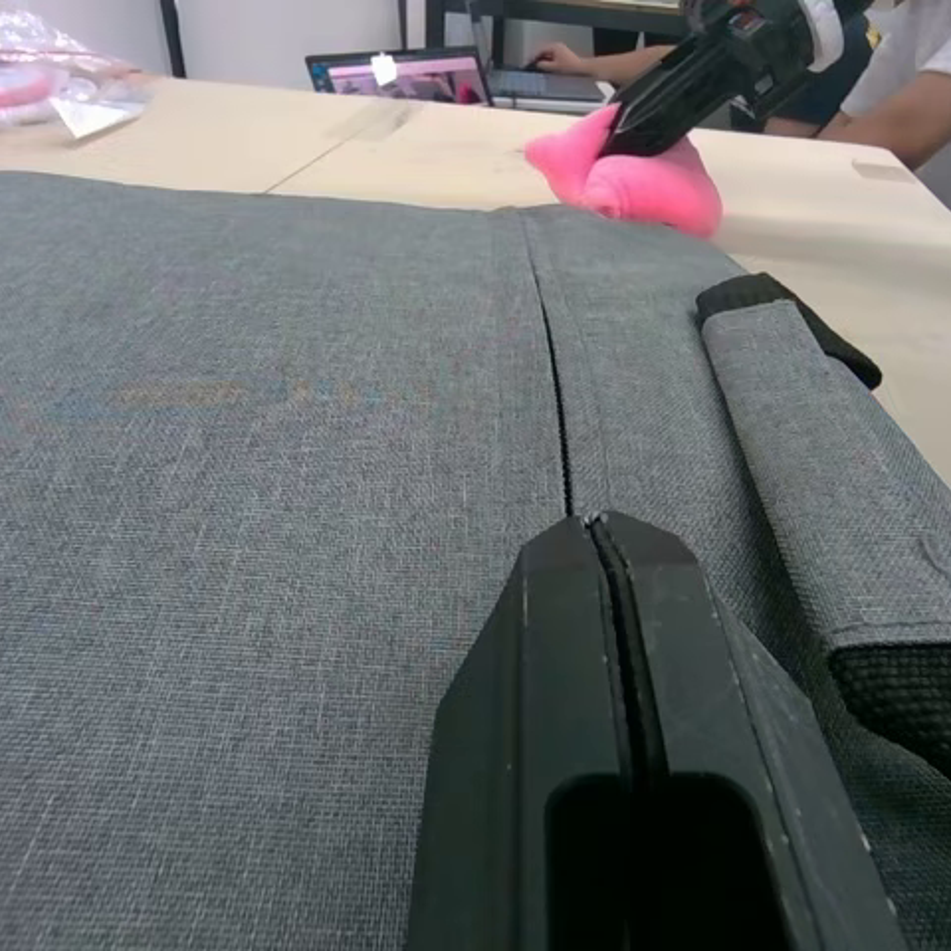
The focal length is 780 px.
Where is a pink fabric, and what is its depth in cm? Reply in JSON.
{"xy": [664, 189], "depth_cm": 33.8}
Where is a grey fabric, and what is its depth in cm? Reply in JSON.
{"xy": [232, 464], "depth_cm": 12.5}
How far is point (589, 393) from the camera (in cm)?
14.4
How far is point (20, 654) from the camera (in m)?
0.096
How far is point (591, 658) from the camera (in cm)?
6.6
